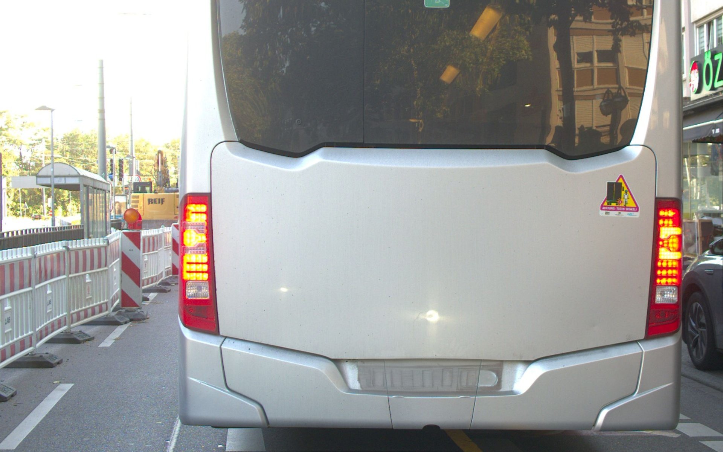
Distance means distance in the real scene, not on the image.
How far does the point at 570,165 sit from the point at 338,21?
1.31 meters

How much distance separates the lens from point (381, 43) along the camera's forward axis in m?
6.19

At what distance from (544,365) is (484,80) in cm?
139

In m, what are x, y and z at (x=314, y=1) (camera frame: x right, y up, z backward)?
(-0.21, 1.04, -6.15)

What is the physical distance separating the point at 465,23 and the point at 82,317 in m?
9.27

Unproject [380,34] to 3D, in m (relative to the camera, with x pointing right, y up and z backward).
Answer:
(0.11, 0.90, -6.24)

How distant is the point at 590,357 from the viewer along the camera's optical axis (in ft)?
20.4

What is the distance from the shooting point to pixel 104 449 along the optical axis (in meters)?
8.08

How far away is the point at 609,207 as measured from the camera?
6229mm

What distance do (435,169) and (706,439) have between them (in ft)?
11.7

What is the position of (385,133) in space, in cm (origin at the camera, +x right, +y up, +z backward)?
(13, 42, -621)

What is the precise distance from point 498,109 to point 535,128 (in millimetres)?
200

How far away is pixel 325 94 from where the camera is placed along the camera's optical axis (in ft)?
20.4

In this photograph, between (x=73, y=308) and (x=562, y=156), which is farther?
(x=73, y=308)

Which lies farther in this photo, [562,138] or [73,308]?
[73,308]

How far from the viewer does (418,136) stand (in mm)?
6201

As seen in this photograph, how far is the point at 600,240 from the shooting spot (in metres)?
6.22

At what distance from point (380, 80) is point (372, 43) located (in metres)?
0.19

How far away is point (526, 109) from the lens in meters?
6.17

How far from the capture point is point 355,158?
6.61 meters

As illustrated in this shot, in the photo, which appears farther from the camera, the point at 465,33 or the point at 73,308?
the point at 73,308
